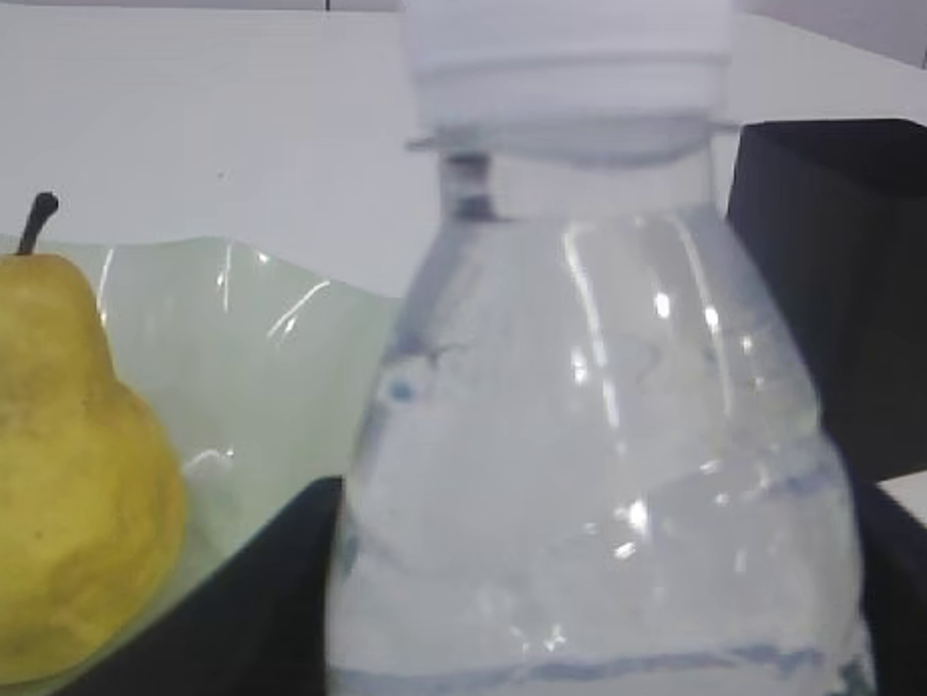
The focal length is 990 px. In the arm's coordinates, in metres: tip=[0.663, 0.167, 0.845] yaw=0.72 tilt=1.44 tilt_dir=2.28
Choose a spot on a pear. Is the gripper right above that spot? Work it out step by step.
Pear: at (39, 471)
Spot straight below the gripper: (590, 559)
Error right in the image ~ -0.103 m
Error up in the image ~ 0.069 m
Image right, in the arm's axes = (cos(yaw), sin(yaw)) = (cos(0.72), sin(0.72)) = (0.752, 0.659)
Image up, in the arm's axes = (-sin(yaw), cos(yaw)) = (-0.659, 0.752)
Move = error right * image right + error up * image up = -0.103 * (0.752, 0.659) + 0.069 * (-0.659, 0.752) = (-0.123, -0.016) m
Goal = tip + move = (0.663, 0.167) + (-0.123, -0.016) = (0.540, 0.151) m
Distance to move = sqrt((-0.123)**2 + (-0.016)**2) = 0.124 m
Lined up (within 0.02 m)? 0.124 >= 0.02, so no
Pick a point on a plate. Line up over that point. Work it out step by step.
Plate: at (250, 312)
Spot straight below the gripper: (590, 559)
Error right in the image ~ -0.091 m
Error up in the image ~ 0.172 m
Image right, in the arm's axes = (cos(yaw), sin(yaw)) = (cos(0.72), sin(0.72)) = (0.752, 0.659)
Image up, in the arm's axes = (-sin(yaw), cos(yaw)) = (-0.659, 0.752)
Move = error right * image right + error up * image up = -0.091 * (0.752, 0.659) + 0.172 * (-0.659, 0.752) = (-0.182, 0.069) m
Goal = tip + move = (0.663, 0.167) + (-0.182, 0.069) = (0.481, 0.236) m
Distance to move = sqrt((-0.182)**2 + 0.069**2) = 0.195 m
Lined up already (within 0.02 m)? 0.195 >= 0.02, so no
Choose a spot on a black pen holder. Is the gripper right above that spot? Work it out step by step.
Black pen holder: at (893, 288)
Spot straight below the gripper: (590, 559)
Error right in the image ~ 0.099 m
Error up in the image ~ 0.171 m
Image right, in the arm's axes = (cos(yaw), sin(yaw)) = (cos(0.72), sin(0.72)) = (0.752, 0.659)
Image up, in the arm's axes = (-sin(yaw), cos(yaw)) = (-0.659, 0.752)
Move = error right * image right + error up * image up = 0.099 * (0.752, 0.659) + 0.171 * (-0.659, 0.752) = (-0.038, 0.194) m
Goal = tip + move = (0.663, 0.167) + (-0.038, 0.194) = (0.625, 0.361) m
Distance to move = sqrt((-0.038)**2 + 0.194**2) = 0.198 m
Lined up (within 0.02 m)? 0.198 >= 0.02, so no
